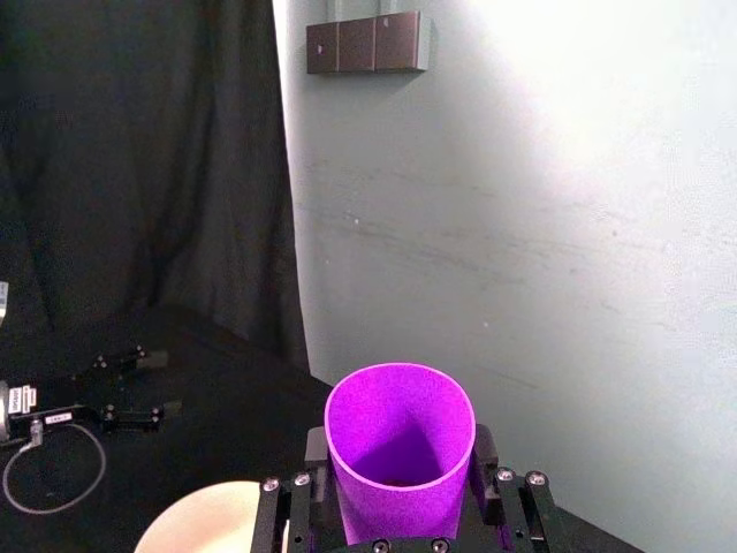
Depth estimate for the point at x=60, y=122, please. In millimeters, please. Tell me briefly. The point at x=60, y=122 sits 747mm from the camera.
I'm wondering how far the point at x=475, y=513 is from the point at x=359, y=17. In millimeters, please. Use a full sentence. As the crow flies, the point at x=359, y=17 to the point at x=475, y=513 is 821mm.
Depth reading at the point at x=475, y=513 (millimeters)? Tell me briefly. The point at x=475, y=513 sits 480mm from the camera.
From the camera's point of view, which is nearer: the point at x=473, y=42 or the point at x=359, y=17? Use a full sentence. Of the point at x=473, y=42 and the point at x=359, y=17, nearest the camera position is the point at x=473, y=42.
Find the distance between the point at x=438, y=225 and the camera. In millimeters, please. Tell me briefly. The depth of the point at x=438, y=225 is 837mm.
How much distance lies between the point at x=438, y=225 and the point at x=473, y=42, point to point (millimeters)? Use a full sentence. The point at x=473, y=42 lies at a distance from the point at x=438, y=225 of about 306mm.
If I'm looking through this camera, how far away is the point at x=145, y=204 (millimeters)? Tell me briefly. The point at x=145, y=204 appears at a camera distance of 878mm.
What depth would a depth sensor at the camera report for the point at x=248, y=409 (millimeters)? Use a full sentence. The z-distance from the camera to the point at x=248, y=409 is 636mm.
